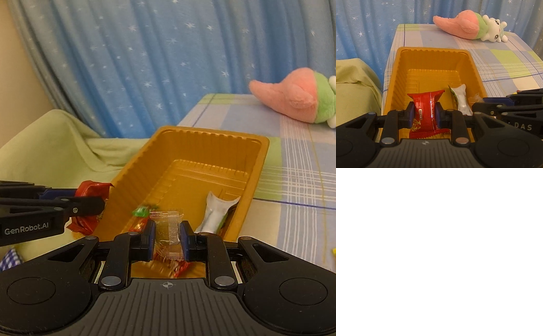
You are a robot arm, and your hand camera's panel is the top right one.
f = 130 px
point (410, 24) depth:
61 cm
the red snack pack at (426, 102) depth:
15 cm
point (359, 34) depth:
61 cm
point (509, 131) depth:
7 cm
